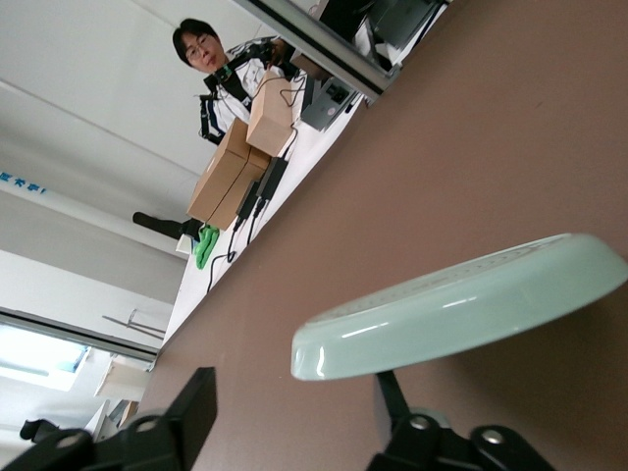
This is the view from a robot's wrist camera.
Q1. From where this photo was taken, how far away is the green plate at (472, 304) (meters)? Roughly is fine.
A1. 0.13 meters

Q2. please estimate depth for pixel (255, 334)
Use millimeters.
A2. 644 millimeters

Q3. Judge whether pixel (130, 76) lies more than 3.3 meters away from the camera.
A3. no

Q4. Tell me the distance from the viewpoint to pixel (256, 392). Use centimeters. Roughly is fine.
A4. 55 centimeters

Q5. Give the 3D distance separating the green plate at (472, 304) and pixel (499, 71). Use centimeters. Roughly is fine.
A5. 34 centimeters

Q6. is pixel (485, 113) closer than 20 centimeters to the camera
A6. no

